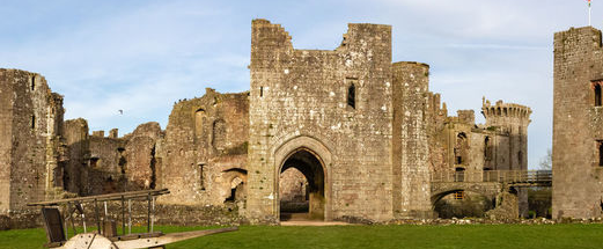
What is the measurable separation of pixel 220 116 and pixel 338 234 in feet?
65.1

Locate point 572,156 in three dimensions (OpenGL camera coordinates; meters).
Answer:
(11.39, -1.36, -30.28)

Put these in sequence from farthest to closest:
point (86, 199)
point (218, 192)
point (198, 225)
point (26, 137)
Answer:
1. point (218, 192)
2. point (26, 137)
3. point (198, 225)
4. point (86, 199)

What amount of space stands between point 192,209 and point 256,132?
382 cm

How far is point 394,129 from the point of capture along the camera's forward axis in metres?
29.4

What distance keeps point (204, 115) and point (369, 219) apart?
48.9ft

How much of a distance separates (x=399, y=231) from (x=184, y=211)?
324 inches

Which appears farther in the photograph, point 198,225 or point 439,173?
point 439,173

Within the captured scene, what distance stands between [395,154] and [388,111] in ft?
6.70

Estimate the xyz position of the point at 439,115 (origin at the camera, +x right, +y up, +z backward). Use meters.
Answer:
(10.63, 0.72, -56.16)

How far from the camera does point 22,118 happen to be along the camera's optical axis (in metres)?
31.2

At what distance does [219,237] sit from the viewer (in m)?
18.8

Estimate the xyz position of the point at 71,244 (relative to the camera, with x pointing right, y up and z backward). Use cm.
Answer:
(-325, -170, -1053)

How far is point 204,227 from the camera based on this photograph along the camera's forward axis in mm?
23429

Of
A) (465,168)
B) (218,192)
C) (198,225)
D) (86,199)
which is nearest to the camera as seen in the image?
(86,199)

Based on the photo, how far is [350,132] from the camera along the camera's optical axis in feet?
92.1

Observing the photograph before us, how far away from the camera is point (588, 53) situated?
2967 cm

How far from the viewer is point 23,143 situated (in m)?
31.3

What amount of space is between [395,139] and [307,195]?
16.7 m

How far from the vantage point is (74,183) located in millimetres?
41428

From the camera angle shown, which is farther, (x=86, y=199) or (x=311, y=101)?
(x=311, y=101)

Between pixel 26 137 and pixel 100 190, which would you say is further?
pixel 100 190

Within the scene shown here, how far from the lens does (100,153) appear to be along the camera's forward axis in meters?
45.0
